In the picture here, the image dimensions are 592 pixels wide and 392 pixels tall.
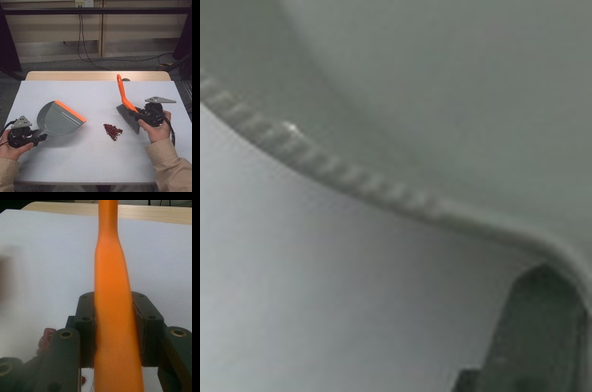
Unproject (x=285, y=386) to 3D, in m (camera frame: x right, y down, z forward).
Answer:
(-0.019, 0.034, 0.154)

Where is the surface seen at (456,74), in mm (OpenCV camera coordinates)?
(9, -18, 124)

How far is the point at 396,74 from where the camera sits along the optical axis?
0.125 metres

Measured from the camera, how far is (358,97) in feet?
0.401

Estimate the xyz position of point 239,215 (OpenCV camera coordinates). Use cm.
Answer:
(-2.9, 0.4, 17.6)

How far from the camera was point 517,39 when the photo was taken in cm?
12.9

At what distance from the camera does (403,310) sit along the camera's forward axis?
0.159 m

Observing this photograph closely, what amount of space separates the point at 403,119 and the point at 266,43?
21 mm

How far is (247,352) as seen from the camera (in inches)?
6.25

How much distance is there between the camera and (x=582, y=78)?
0.123 m

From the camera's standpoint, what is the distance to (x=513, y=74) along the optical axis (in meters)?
0.124

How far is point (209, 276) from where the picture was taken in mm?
169

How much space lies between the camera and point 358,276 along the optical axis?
0.164m
